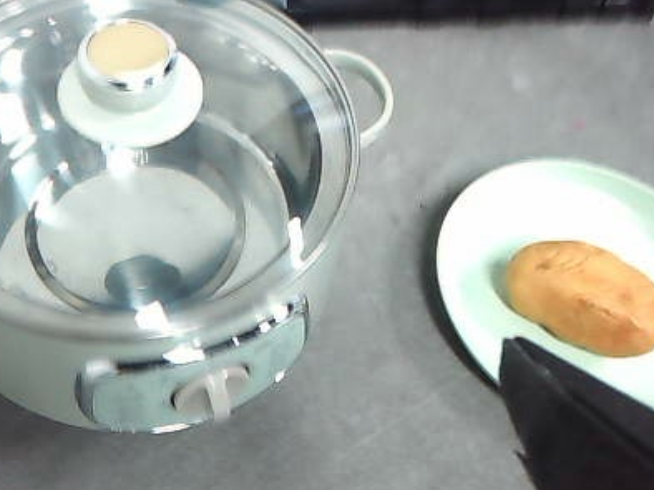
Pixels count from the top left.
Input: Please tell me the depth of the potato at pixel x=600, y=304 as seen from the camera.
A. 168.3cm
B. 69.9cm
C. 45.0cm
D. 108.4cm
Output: C
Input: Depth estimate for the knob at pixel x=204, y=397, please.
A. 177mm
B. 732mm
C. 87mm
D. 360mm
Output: D
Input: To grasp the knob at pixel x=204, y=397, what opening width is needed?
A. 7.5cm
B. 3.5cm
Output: B
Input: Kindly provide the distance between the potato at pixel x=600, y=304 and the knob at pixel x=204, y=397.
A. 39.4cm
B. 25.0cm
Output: B
